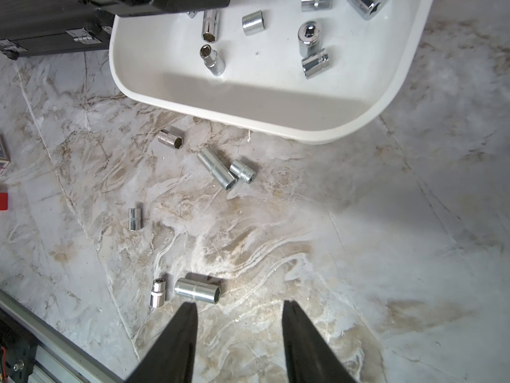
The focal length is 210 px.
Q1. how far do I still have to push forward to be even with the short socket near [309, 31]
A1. 0.163 meters ahead.

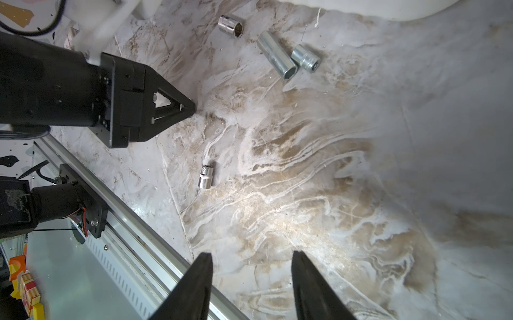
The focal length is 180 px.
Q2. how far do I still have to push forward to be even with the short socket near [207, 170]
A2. 0.127 meters ahead.

